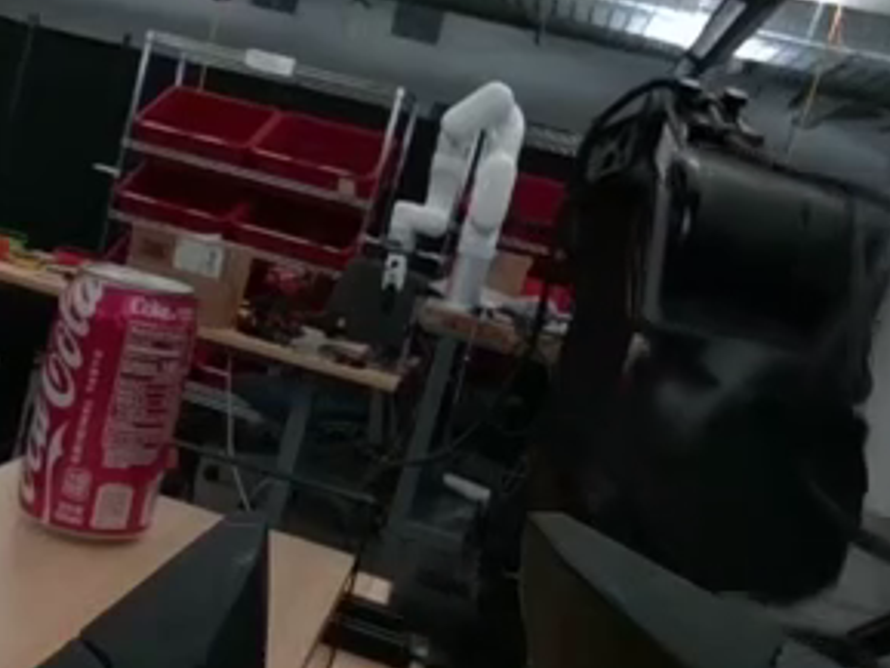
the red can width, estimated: 0.066m.
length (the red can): 0.124m.
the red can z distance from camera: 0.454m.
